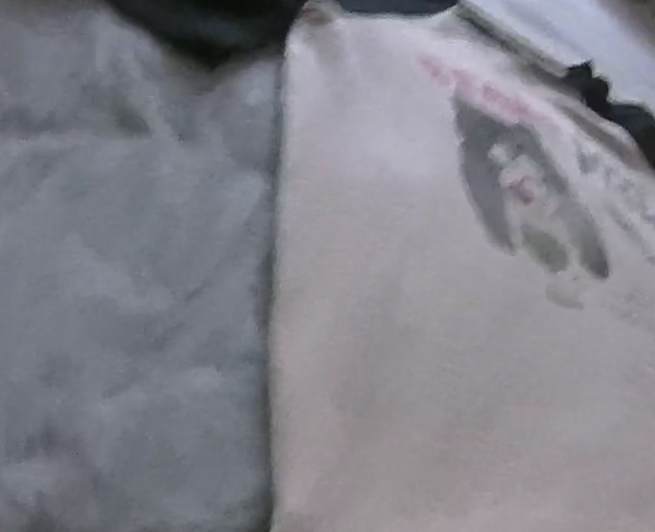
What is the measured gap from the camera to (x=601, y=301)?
34.4 cm

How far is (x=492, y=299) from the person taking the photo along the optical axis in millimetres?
295

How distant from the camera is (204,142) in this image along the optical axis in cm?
26.9

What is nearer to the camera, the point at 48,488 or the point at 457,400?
the point at 48,488

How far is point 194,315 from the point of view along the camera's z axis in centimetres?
21.3

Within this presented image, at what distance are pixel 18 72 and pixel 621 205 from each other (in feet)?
1.169

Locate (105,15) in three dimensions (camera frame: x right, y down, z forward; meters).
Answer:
(-0.095, -0.112, 0.291)

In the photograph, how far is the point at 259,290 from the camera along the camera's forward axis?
234mm

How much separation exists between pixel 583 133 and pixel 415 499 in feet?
1.194

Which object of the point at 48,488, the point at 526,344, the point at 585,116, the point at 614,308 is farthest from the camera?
the point at 585,116

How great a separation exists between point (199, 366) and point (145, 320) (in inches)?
0.82

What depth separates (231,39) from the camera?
0.314 meters

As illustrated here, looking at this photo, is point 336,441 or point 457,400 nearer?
point 336,441

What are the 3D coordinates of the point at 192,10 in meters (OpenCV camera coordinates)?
(-0.062, -0.121, 0.318)

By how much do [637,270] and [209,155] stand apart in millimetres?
256

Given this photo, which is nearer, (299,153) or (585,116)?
(299,153)

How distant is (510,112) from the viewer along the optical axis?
1.426 feet

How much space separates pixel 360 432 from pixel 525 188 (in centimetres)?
21.3

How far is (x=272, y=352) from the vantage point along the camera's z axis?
219 mm

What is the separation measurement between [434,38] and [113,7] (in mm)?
236

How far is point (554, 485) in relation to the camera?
9.51 inches

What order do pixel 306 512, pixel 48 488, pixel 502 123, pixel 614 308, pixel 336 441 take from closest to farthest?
pixel 48 488
pixel 306 512
pixel 336 441
pixel 614 308
pixel 502 123

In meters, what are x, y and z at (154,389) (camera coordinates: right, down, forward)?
(-0.047, 0.033, 0.190)
